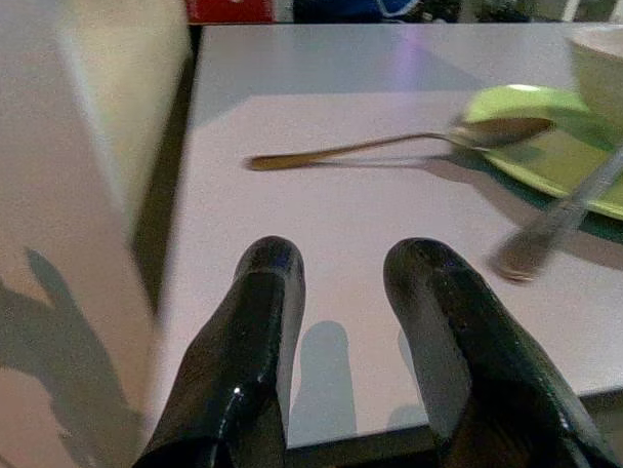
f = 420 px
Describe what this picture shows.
Two dark gripper fingers reach over a pale table where a spoon rests against a green plate, with another metal utensil and part of a pale bowl at the right.
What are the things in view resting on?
A pale, flat tabletop
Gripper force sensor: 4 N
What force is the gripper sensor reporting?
4 N
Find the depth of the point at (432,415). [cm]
7.9 cm
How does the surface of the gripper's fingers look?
They look dark, smooth and shiny, with bright glints of light on them.
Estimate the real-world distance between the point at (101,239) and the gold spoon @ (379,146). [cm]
19.0 cm
